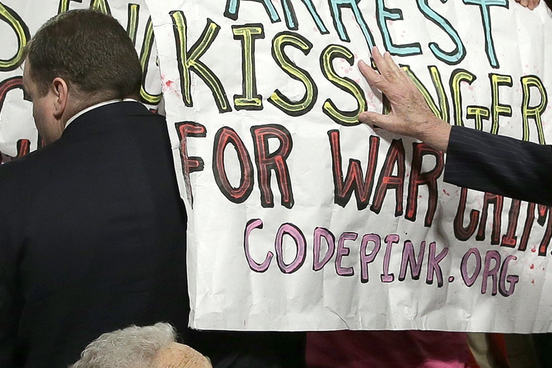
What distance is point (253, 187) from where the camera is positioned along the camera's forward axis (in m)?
2.22

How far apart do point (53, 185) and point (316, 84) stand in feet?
1.99

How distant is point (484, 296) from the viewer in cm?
254

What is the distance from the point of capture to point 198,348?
7.38ft

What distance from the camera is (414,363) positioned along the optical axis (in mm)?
2530

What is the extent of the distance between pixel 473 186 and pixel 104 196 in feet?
2.65

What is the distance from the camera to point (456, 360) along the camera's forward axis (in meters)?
2.58

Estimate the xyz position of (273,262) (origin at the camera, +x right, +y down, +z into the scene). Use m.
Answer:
(0.00, 0.16, 2.22)

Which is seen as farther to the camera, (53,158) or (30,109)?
(30,109)

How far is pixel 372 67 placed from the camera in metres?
2.46

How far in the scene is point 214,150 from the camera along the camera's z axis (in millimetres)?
2204

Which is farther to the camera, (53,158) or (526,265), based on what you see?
(526,265)

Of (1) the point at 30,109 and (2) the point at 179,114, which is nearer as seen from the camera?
(2) the point at 179,114

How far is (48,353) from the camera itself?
7.03ft

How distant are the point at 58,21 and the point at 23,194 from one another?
0.36 meters

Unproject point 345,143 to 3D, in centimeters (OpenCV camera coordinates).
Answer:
(15, -9, 236)

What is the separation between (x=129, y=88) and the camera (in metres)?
2.28

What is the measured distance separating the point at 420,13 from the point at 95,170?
0.91m

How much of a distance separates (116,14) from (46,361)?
0.97m

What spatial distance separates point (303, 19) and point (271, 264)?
1.87 feet

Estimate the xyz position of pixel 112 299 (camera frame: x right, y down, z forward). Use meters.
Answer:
(-0.32, 0.23, 2.16)
